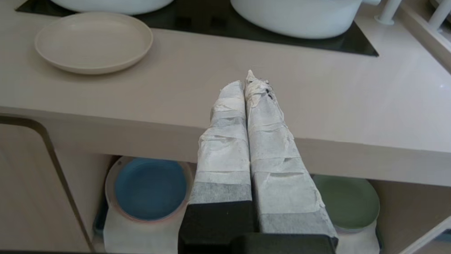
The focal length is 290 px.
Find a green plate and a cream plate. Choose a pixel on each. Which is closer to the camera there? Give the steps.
Green plate: pixel (350, 196), depth ≈ 82.3 cm
Cream plate: pixel (94, 43), depth ≈ 52.8 cm
Depths: 52.8 < 82.3
Closer: cream plate
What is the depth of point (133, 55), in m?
0.512
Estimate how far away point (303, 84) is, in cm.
52.0
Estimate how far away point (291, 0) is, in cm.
57.7
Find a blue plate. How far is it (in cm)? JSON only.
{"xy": [150, 182], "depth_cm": 79.1}
